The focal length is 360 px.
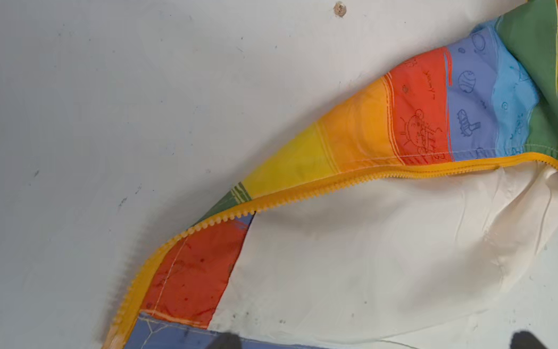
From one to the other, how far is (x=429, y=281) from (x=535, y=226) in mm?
129

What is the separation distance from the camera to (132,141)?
20.9 centimetres

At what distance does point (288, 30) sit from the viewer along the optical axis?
0.789ft

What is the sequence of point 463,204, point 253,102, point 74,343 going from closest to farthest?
1. point 74,343
2. point 253,102
3. point 463,204

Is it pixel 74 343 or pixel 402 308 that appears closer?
pixel 74 343

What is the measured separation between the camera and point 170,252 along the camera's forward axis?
20.1 cm

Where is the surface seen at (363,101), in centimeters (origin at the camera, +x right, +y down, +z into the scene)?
(5.9, -4.6, 23.4)

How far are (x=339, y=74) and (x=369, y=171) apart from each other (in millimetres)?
72

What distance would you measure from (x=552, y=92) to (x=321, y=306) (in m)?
0.250

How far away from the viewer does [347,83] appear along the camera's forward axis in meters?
0.251

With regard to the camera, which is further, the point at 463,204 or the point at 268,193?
the point at 463,204

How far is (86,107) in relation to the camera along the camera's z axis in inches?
8.09

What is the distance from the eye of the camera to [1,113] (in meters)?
0.197

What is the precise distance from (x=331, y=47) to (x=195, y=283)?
164mm

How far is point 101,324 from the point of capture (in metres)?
0.202

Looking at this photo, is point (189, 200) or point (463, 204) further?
point (463, 204)

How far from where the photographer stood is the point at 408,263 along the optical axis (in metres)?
0.251

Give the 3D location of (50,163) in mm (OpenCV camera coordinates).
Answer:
(-104, -6, 201)

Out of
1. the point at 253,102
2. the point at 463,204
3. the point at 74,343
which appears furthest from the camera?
the point at 463,204

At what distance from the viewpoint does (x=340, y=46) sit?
25.2cm

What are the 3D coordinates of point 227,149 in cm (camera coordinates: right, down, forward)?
(-2.7, -1.4, 22.3)

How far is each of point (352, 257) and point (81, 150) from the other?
16.1 cm

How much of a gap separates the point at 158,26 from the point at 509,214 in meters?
0.302
